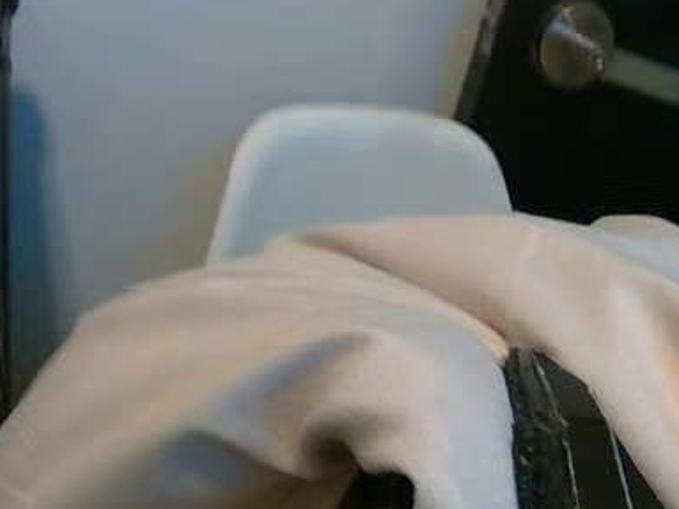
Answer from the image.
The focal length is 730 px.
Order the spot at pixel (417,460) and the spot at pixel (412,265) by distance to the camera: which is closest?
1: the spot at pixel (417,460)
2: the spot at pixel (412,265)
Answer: 1: the spot at pixel (417,460)
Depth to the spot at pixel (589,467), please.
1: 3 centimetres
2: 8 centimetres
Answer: 2: 8 centimetres
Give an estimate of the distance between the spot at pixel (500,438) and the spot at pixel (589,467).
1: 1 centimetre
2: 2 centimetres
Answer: 1: 1 centimetre
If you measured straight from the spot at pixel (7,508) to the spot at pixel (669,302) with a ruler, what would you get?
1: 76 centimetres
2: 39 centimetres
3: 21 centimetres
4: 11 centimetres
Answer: 4: 11 centimetres
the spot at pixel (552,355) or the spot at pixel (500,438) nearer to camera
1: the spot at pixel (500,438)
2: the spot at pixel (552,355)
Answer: 1: the spot at pixel (500,438)
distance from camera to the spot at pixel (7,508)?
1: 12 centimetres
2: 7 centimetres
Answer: 1: 12 centimetres
